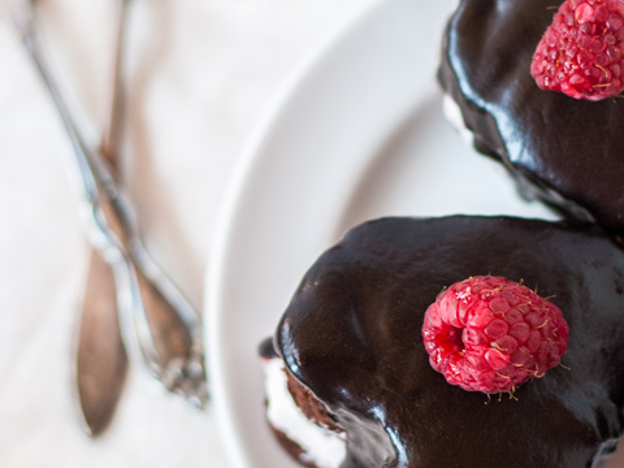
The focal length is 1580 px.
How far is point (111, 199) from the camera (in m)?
0.356
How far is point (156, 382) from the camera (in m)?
0.349
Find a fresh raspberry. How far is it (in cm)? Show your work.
Pixel: (493, 334)
Endpoints: (423, 333), (567, 337)
Apparent span = sqrt((567 - 423)**2 + (337 - 333)**2) = 144 px
Real span ~ 2.6 cm
Distance = focal length * real span / apparent span = 1580 * 2.6 / 144 = 28.5 cm
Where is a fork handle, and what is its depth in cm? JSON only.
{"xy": [100, 284], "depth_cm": 35.4}
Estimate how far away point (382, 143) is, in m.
0.344
